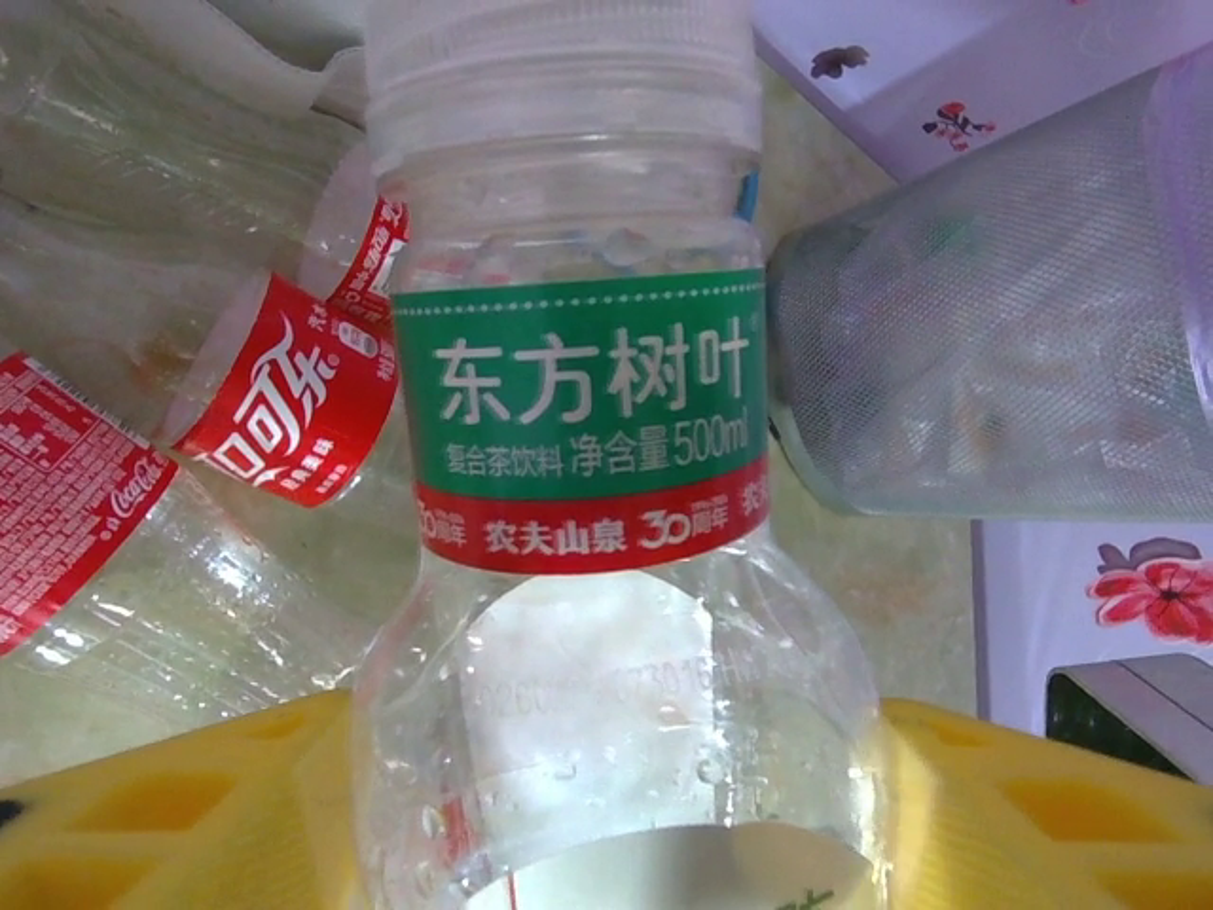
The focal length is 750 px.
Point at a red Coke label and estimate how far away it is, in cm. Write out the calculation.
Position in the image: (292, 421)
Edge pixels: (251, 484), (347, 319)
Size in the image = sqrt((347 - 251)^2 + (484 - 319)^2) = 191 px
Actual size ≈ 5.7 cm
Distance from the camera = focal length * actual size / size in the image = 750 * 5.7 / 191 = 22.4 cm
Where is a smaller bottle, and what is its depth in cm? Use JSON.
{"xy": [137, 596], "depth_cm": 19.2}
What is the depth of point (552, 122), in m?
0.07
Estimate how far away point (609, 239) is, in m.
0.07
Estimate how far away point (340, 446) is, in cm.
21.9
